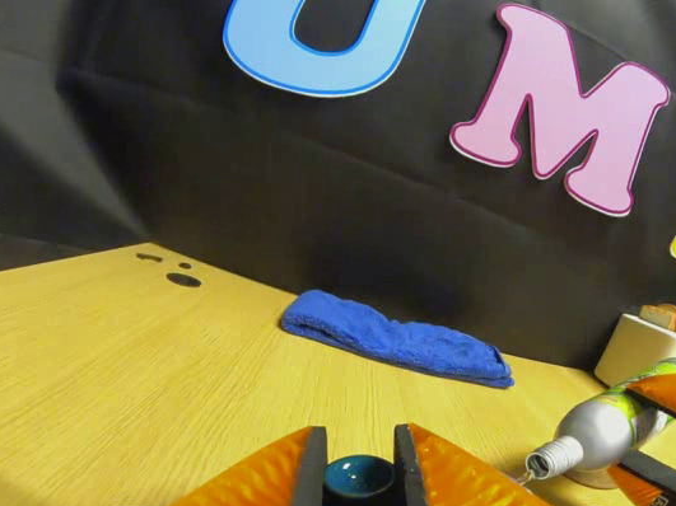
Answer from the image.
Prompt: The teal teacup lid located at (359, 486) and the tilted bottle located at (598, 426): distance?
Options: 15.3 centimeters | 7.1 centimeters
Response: 15.3 centimeters

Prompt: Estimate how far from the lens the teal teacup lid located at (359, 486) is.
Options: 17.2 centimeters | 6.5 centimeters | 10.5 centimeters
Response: 10.5 centimeters

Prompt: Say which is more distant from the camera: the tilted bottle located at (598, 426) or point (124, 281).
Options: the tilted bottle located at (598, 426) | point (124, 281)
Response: point (124, 281)

